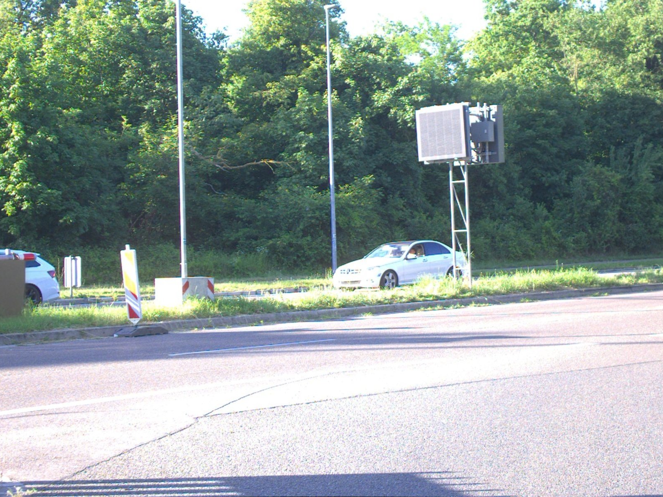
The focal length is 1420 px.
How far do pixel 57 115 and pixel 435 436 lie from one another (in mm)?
40261

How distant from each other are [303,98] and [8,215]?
15.2 meters

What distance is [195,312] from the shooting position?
897 inches

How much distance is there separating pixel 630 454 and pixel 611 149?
63.3 m

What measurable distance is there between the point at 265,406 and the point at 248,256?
4042cm

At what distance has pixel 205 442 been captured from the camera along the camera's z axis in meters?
10.2

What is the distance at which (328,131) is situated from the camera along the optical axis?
190ft

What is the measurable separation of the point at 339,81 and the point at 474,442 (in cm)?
5228

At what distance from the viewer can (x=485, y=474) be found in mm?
8843

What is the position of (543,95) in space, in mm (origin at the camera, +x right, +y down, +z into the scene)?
(10099, -7258, 67846)

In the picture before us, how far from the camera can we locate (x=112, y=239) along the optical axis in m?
53.3

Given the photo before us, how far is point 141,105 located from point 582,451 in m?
52.7

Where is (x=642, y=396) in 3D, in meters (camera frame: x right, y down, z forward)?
(2.77, 1.31, 12.65)

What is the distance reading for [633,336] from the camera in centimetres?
1970

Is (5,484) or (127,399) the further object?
(127,399)

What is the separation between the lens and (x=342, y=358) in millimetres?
16663

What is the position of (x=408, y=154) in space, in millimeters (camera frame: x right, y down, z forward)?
(3214, -3903, 59148)

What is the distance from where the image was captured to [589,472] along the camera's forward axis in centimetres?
893

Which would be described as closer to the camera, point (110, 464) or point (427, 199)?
point (110, 464)

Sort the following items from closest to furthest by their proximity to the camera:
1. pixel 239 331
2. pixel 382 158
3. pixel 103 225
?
1. pixel 239 331
2. pixel 103 225
3. pixel 382 158

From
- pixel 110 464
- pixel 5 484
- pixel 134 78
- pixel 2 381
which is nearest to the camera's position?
pixel 5 484

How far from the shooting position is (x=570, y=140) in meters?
67.7

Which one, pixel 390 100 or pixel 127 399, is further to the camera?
pixel 390 100
